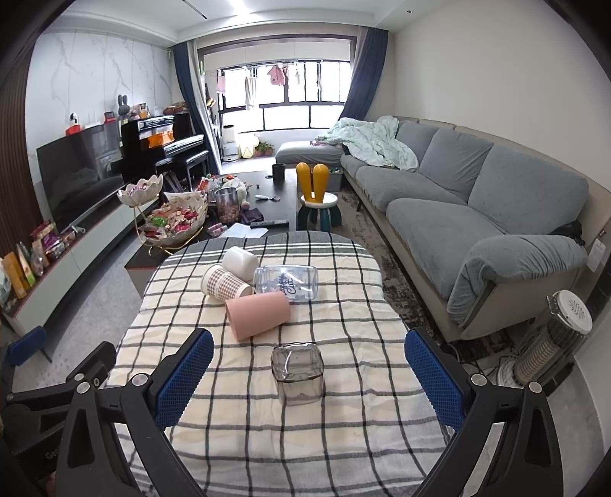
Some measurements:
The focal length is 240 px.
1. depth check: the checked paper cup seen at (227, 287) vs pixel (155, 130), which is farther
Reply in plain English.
Given the checked paper cup seen at (227, 287) and pixel (155, 130), the farther one from the lens is pixel (155, 130).
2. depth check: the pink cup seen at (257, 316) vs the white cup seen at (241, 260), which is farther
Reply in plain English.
Given the pink cup seen at (257, 316) and the white cup seen at (241, 260), the farther one from the lens is the white cup.
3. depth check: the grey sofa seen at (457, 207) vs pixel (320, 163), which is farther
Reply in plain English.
Given the grey sofa seen at (457, 207) and pixel (320, 163), the farther one from the lens is pixel (320, 163).
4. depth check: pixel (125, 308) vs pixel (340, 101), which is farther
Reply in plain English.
Given pixel (125, 308) and pixel (340, 101), the farther one from the lens is pixel (340, 101).
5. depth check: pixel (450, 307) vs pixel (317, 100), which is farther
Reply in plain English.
Given pixel (450, 307) and pixel (317, 100), the farther one from the lens is pixel (317, 100).
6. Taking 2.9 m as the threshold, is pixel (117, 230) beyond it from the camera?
No.
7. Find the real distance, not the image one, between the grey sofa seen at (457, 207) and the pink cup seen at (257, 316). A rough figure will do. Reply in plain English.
As the crow flies, the grey sofa seen at (457, 207) to the pink cup seen at (257, 316) is 1.26 m.
